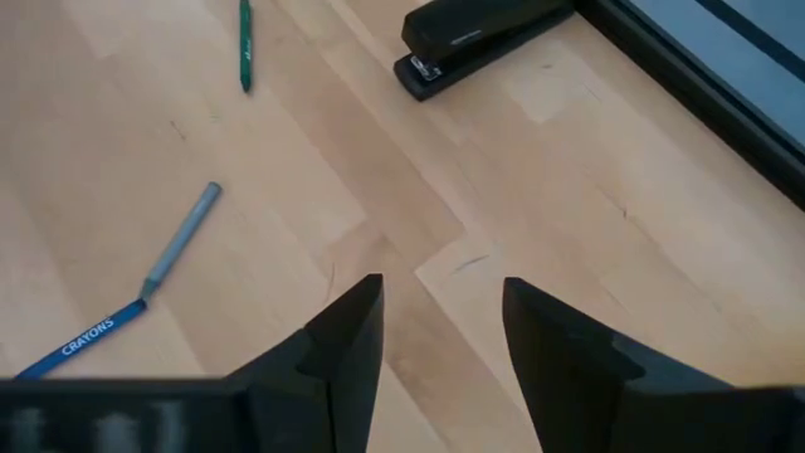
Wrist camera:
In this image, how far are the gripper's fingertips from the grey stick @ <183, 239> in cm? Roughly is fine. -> about 22 cm
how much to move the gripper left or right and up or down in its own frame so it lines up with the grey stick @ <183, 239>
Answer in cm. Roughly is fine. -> left: 16 cm; down: 5 cm
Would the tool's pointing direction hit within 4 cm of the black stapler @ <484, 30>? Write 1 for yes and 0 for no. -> 0
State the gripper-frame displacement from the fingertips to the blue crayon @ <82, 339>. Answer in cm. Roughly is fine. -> left: 21 cm; down: 10 cm; forward: 11 cm
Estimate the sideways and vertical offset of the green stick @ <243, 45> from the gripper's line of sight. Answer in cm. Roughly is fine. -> left: 13 cm; up: 7 cm
